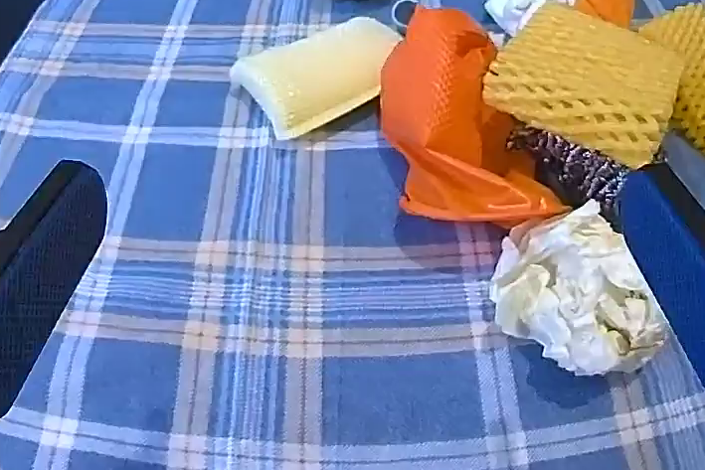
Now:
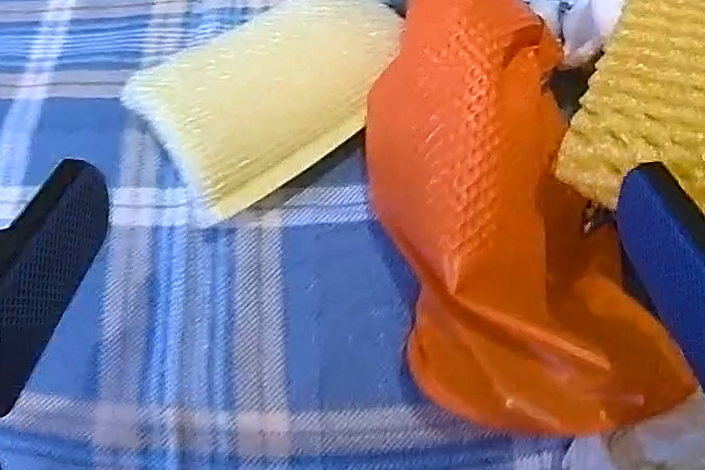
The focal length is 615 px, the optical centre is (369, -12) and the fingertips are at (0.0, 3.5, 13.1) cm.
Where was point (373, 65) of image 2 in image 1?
[384, 57]
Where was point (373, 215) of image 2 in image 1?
[382, 147]
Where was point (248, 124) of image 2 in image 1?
[309, 88]
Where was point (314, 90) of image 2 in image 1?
[350, 73]
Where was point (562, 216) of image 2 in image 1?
[490, 125]
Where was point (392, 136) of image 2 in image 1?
[393, 89]
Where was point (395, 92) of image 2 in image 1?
[398, 62]
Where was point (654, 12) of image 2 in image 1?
[546, 20]
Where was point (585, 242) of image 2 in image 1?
[509, 153]
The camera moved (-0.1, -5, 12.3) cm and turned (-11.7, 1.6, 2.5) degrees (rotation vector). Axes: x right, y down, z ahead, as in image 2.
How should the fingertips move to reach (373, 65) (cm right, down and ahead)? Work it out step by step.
Match in image 1: (384, 57)
Lens distortion: small
Corrected for the turn = (384, 57) rotated by (11.7, -1.6, -2.5) degrees = (367, -69)
Parallax in y = -69 - 65 = -134 px
Pixels from centre = -69 - (-12) = -57 px
Depth = (focal length * move down - pixels from centre * move ahead) / parallax = (615 * (-5) - (-57) * 12.3) / (-134) = (-3075 - (-701.1)) / (-134) = -2373.9 / (-134) = 17.7 cm
Right of the camera = (x - centre x) * depth / focal length = (373 - 369) * 17.7 / 615 = 0.1 cm
Down from the camera = (y - centre y) * depth / focal length = (65 - (-12)) * 17.7 / 615 = 2.2 cm
From the fingertips = (right, down, depth) - fingertips = (0.1, 2.2, 17.7) - (0.0, 3.5, 13.1) = (0.1, -1.3, 4.6) cm
Between the fingers? no
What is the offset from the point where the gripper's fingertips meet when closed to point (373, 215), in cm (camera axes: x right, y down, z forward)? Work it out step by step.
Match in image 1: (382, 147)
Lens distortion: small
Corrected for the turn = (382, 147) rotated by (11.7, -1.6, -2.5) degrees = (369, 18)
Parallax in y = 18 - 215 = -197 px
Pixels from centre = 18 - (-12) = 30 px
Depth = (focal length * move down - pixels from centre * move ahead) / parallax = (615 * (-5) - 30 * 12.3) / (-197) = (-3075 - 369) / (-197) = -3444 / (-197) = 17.5 cm
Right of the camera ~ 0.1 cm
Down from the camera ~ 6.8 cm
From the fingertips = (right, down, depth) - fingertips = (0.1, 6.8, 17.5) - (0.0, 3.5, 13.1) = (0.1, 3.3, 4.4) cm
Between the fingers? no
